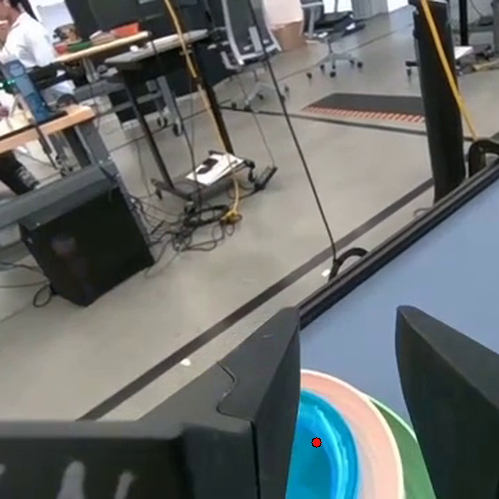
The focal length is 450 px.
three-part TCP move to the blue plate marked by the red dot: left: 0.1cm, down: 18.2cm and forward: 15.9cm
